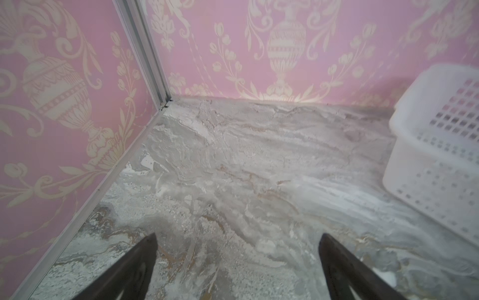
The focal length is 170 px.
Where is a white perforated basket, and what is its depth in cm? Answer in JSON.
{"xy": [431, 175], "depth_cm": 17.9}
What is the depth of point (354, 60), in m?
0.36
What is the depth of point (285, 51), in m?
0.37
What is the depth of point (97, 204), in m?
0.25
